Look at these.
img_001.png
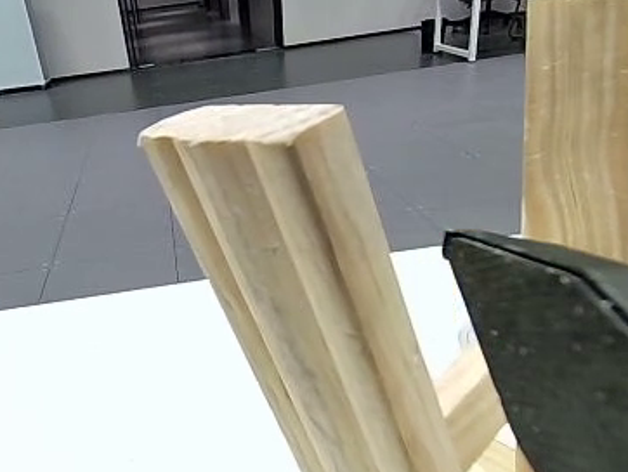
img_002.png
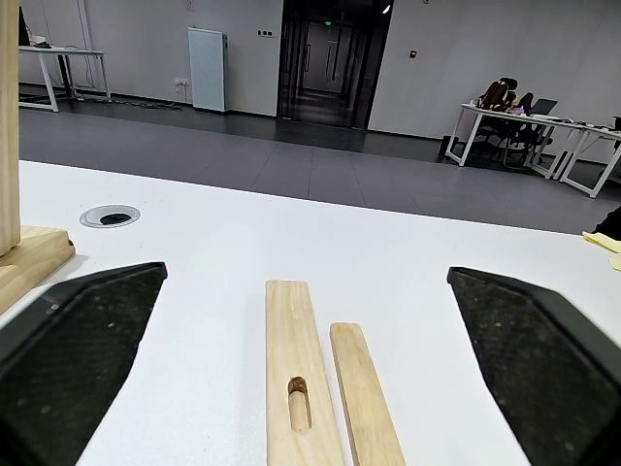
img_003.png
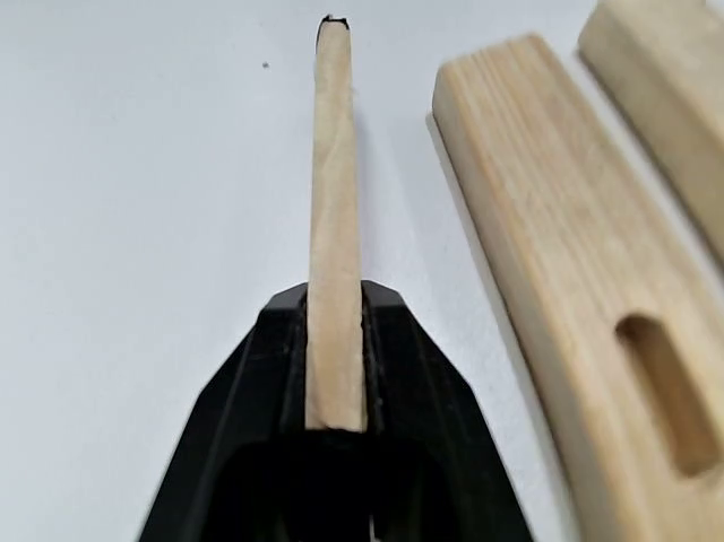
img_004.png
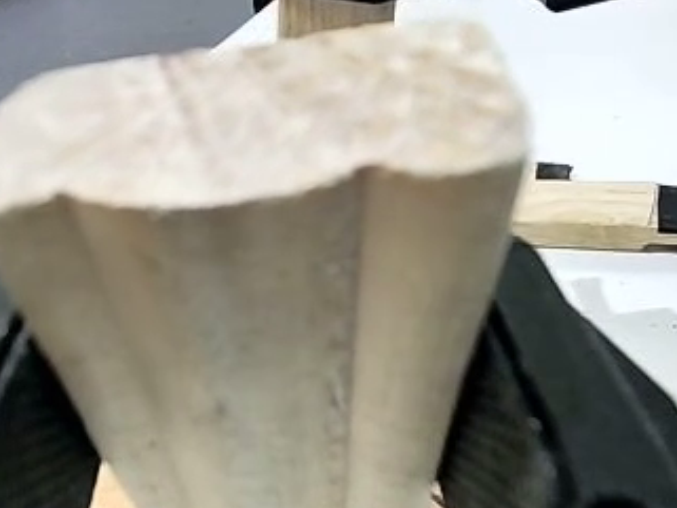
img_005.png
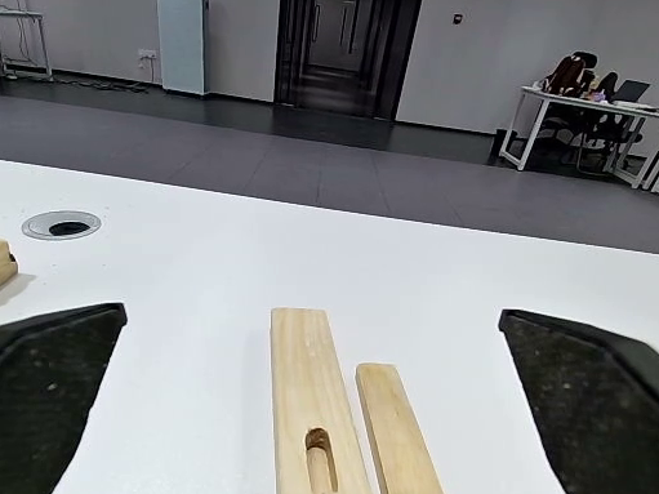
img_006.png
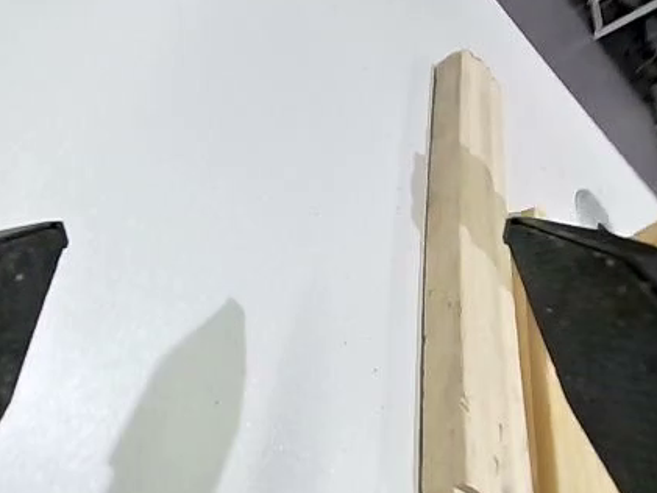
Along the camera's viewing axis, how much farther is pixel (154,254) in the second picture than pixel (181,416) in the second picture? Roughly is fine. Close to 12 cm.
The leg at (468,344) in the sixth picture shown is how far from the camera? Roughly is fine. 18 cm or so.
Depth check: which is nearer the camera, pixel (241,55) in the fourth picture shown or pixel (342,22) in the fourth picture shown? Going with pixel (241,55) in the fourth picture shown.
